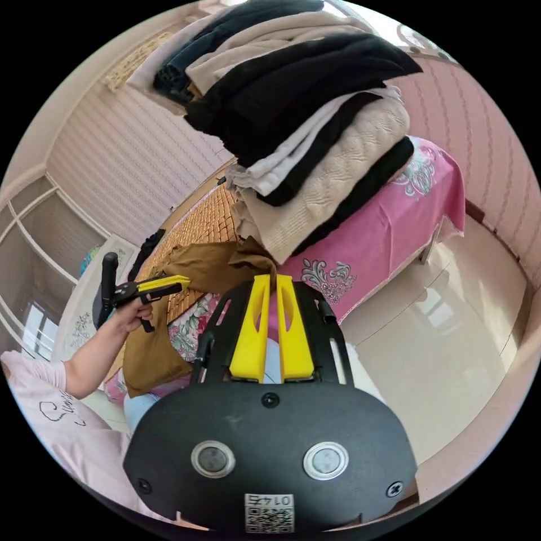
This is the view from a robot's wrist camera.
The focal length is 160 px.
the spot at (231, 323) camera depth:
3 in
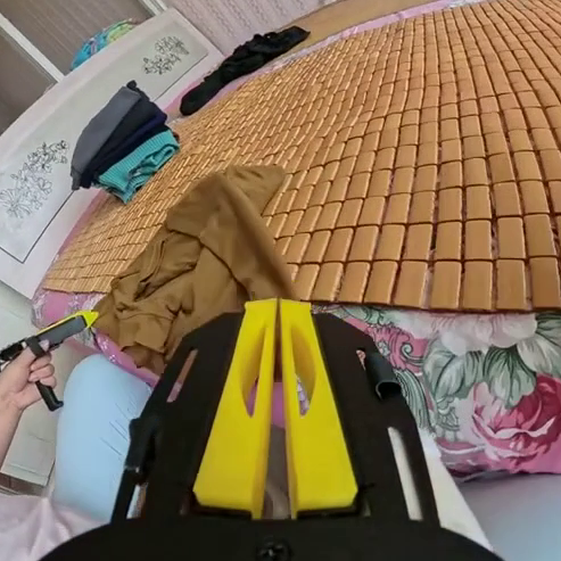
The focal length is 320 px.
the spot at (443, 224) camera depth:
9 in
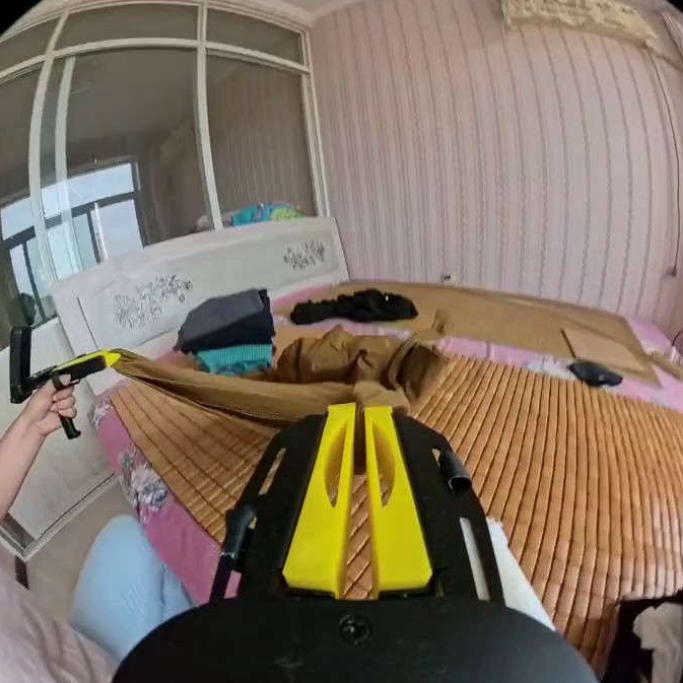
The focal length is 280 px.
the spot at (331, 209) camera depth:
82 in
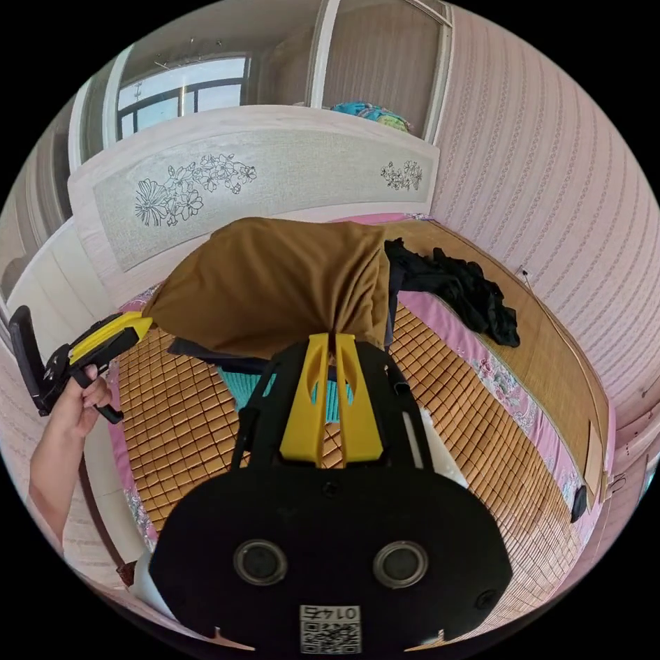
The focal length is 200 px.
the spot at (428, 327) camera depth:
20 in
